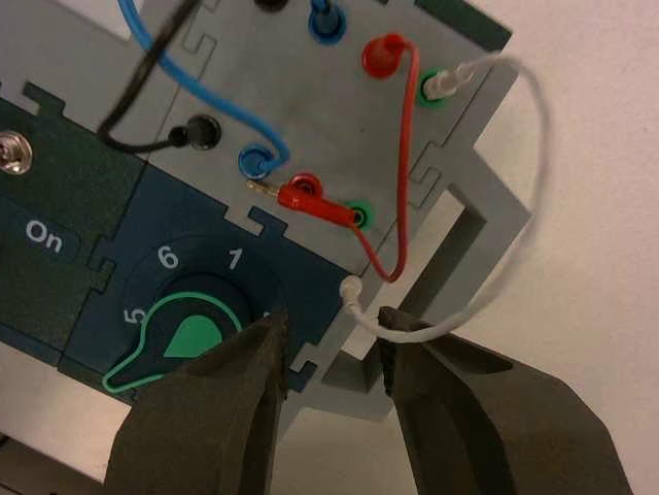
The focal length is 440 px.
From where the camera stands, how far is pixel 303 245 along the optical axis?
182mm

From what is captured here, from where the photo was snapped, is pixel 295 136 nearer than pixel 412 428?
No

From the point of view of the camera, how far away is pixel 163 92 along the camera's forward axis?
164mm

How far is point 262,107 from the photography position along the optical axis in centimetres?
16.6

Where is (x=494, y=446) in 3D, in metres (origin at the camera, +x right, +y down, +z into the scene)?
(0.026, 0.032, 0.071)

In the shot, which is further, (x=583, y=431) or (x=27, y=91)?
(x=27, y=91)

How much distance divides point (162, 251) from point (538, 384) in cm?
14.9

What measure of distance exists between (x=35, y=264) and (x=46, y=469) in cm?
37.1

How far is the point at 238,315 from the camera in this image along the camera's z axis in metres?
0.171

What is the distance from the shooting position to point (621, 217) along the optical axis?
0.892 ft

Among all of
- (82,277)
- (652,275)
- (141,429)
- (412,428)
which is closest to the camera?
(141,429)

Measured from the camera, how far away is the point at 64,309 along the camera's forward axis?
7.38 inches

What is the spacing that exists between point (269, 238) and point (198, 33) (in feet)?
0.269

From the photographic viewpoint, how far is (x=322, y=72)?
0.537 ft

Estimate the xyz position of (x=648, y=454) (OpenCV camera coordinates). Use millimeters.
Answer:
(226, 147, 321)

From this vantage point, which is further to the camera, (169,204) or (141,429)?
(169,204)

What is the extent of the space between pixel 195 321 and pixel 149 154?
0.069 m

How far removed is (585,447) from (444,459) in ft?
0.126

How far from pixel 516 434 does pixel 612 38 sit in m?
0.255

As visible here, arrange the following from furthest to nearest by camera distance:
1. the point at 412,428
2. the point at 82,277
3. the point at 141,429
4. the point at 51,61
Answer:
1. the point at 82,277
2. the point at 51,61
3. the point at 412,428
4. the point at 141,429

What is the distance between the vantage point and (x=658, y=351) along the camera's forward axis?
298mm

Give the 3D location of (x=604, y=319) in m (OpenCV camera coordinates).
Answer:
(0.177, 0.046, 0.290)

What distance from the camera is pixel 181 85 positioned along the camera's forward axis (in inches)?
6.41
